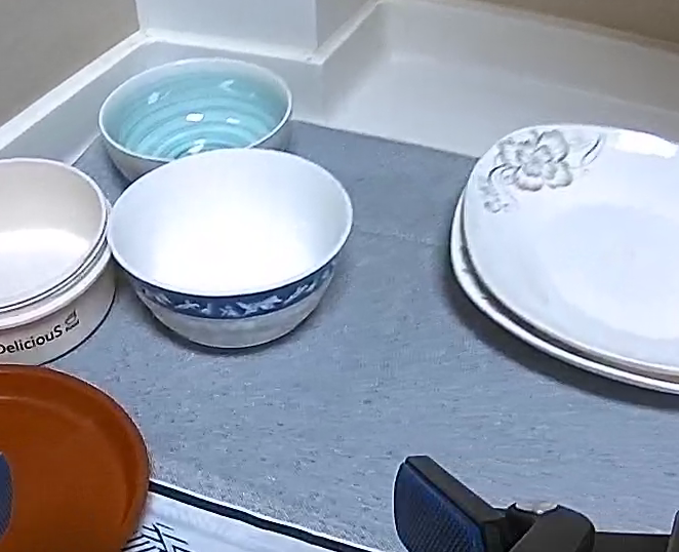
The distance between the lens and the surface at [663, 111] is 0.580 meters.
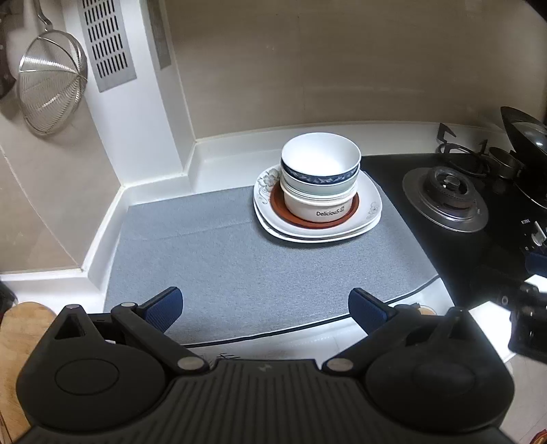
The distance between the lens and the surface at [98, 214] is 0.381 meters.
